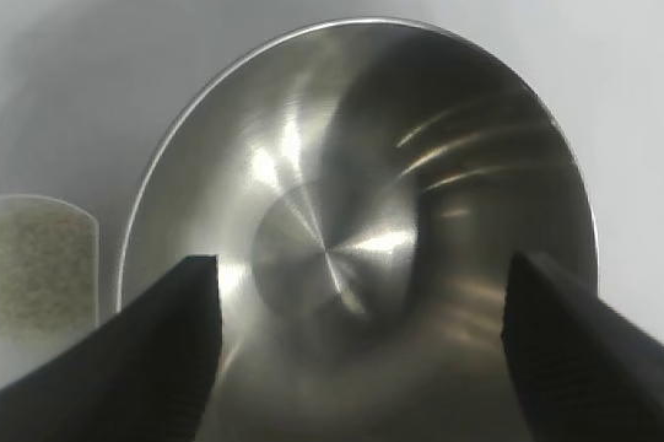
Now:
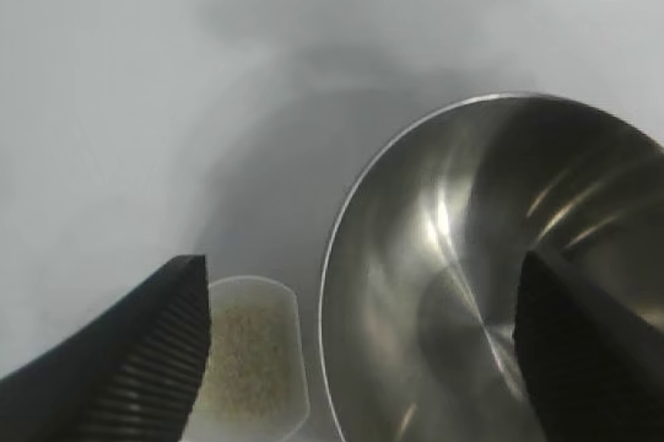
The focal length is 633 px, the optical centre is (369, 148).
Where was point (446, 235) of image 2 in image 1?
[300, 153]
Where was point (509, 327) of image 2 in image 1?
[353, 254]
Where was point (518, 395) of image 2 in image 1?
[346, 327]
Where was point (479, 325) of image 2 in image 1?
[320, 249]
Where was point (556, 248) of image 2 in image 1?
[419, 186]
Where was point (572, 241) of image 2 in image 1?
[437, 183]
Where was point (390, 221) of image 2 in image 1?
[237, 133]
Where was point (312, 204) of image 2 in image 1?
[146, 94]
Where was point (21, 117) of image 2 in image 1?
out of view
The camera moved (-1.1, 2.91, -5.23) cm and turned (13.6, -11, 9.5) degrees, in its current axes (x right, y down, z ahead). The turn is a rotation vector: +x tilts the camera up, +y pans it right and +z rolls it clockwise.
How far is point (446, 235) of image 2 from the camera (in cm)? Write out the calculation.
In image 1: (300, 153)
Lens distortion: small
Corrected for the turn = (300, 153) rotated by (-13.6, 11, -9.5) degrees = (436, 308)
Parallax in y = 308 - 235 = 73 px
Pixels from centre = 308 - 148 = 160 px
Depth = (focal length * move down - pixels from centre * move ahead) / parallax = (633 * 2.91 - 160 * (-5.23)) / 73 = (1842.03 - (-836.8)) / 73 = 2678.83 / 73 = 36.7 cm
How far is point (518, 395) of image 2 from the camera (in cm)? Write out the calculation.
In image 1: (346, 327)
Lens distortion: small
Corrected for the turn = (346, 327) rotated by (-13.6, 11, -9.5) degrees = (520, 500)
Parallax in y = 500 - 395 = 105 px
Pixels from centre = 500 - 148 = 352 px
Depth = (focal length * move down - pixels from centre * move ahead) / parallax = (633 * 2.91 - 352 * (-5.23)) / 105 = (1842.03 - (-1840.96)) / 105 = 3682.99 / 105 = 35.1 cm
